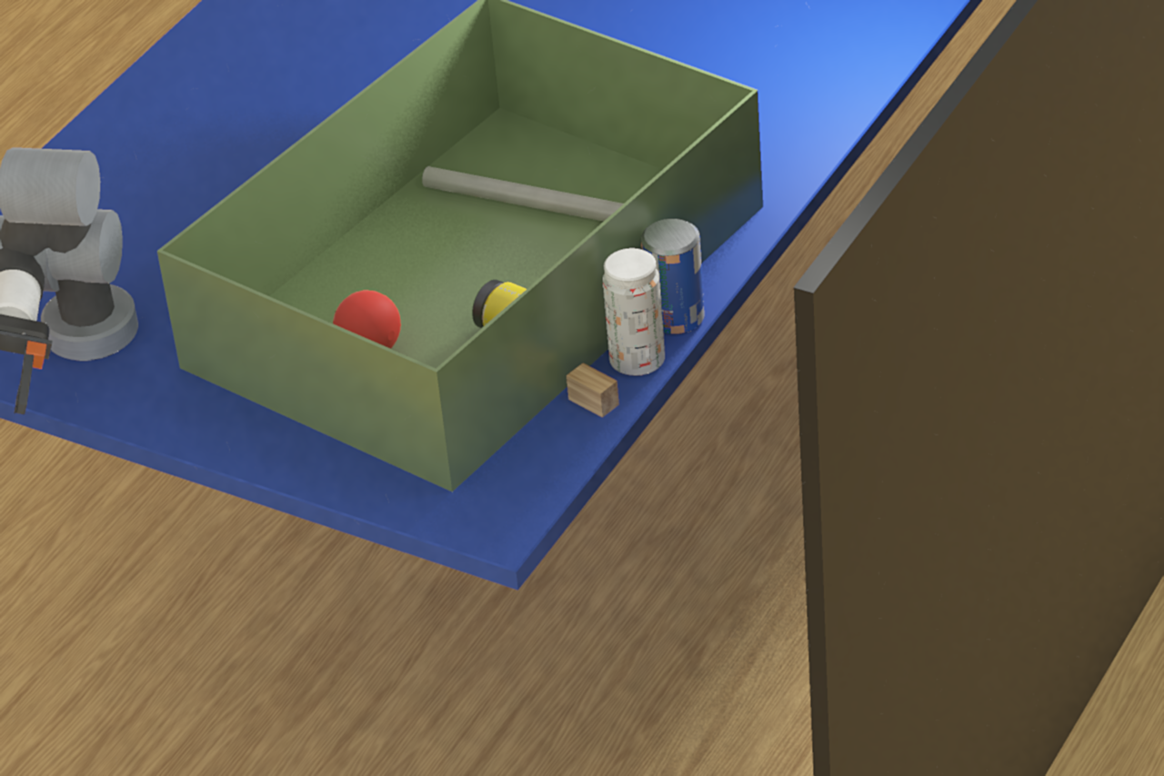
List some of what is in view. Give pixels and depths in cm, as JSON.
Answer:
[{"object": "block", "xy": [592, 390], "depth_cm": 367.6}]

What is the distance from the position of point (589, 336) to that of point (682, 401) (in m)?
1.072

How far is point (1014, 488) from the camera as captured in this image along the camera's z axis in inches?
147.39

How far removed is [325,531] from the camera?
4.640m

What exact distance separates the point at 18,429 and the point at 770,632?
1.190 m

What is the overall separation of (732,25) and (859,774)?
1.150 metres

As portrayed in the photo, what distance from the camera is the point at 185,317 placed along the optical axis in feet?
12.281

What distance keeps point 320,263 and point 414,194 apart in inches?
6.51

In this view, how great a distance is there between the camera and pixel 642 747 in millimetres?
4278

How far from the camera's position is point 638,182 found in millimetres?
4016

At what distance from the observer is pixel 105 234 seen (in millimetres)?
3762

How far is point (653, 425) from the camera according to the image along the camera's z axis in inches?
187.49

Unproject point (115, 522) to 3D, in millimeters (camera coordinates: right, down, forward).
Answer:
(-658, 190, 4686)

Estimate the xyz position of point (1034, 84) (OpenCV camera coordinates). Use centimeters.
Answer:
(46.6, -31.4, 342.8)

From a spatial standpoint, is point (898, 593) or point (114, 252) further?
point (114, 252)

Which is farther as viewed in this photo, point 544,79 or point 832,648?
point 544,79

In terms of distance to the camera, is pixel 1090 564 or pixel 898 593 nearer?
pixel 898 593

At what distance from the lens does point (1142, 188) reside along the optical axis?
3877 mm
